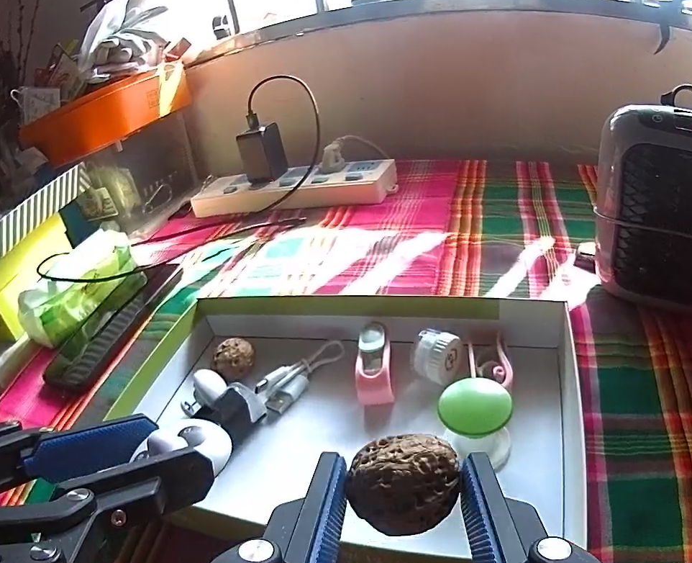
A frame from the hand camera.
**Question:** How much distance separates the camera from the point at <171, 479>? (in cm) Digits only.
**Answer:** 12.1

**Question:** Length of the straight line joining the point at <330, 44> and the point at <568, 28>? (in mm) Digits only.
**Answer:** 309

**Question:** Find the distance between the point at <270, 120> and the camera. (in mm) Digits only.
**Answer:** 637

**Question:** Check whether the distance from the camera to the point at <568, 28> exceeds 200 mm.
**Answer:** yes

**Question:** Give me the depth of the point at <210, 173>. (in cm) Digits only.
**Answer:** 72.0

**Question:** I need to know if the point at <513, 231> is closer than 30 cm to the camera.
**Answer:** no

